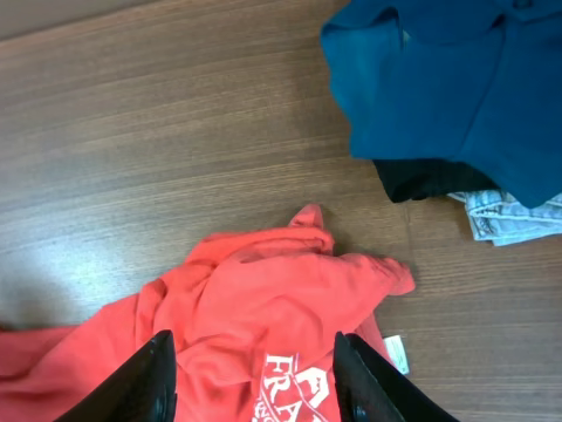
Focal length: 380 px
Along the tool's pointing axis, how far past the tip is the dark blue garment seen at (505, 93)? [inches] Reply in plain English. Still 8.4 inches.
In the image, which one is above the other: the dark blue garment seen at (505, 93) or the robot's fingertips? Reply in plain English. In the image, the dark blue garment seen at (505, 93) is above the robot's fingertips.
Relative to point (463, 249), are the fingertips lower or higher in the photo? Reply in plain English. In the photo, the fingertips appear lower than point (463, 249).
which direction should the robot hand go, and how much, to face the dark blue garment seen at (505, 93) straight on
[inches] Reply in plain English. That's 6.9 inches right and 1.4 inches up.
